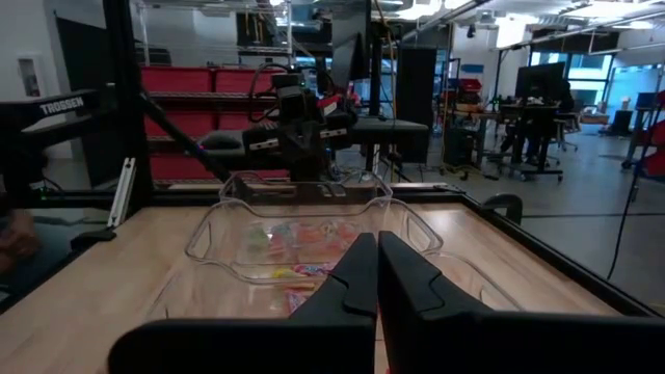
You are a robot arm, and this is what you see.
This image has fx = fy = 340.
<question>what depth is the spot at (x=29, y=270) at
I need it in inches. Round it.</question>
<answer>19 in, roughly.</answer>
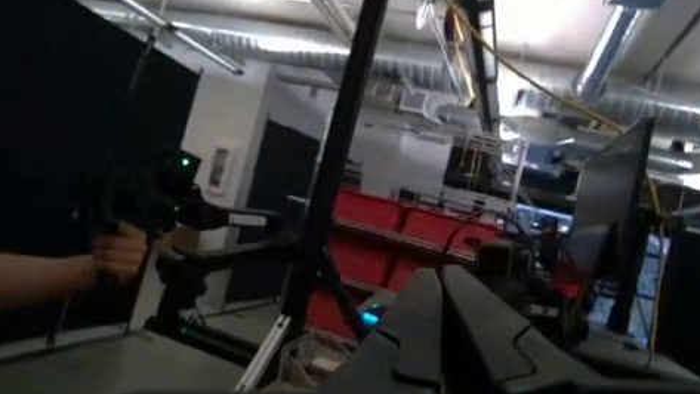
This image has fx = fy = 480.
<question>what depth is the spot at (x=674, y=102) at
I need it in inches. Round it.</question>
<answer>168 in, roughly.</answer>
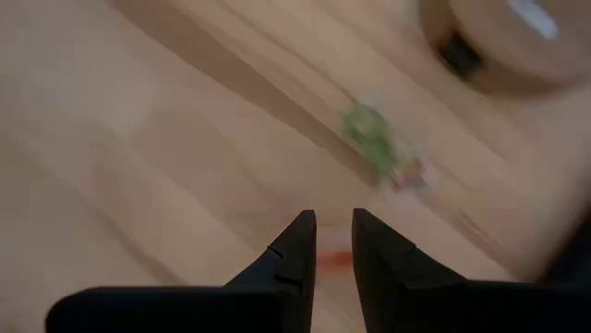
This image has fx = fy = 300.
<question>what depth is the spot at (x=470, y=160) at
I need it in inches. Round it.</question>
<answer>8 in, roughly.</answer>
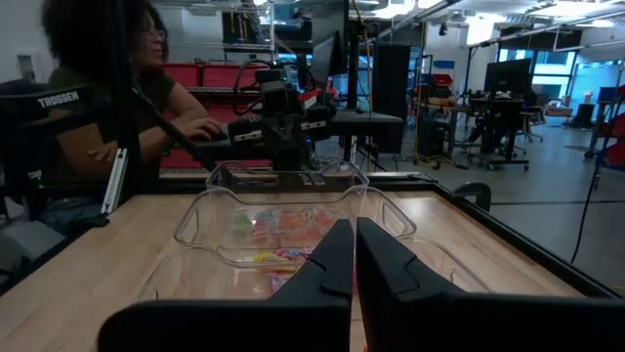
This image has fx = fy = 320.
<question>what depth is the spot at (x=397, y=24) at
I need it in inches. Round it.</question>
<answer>209 in, roughly.</answer>
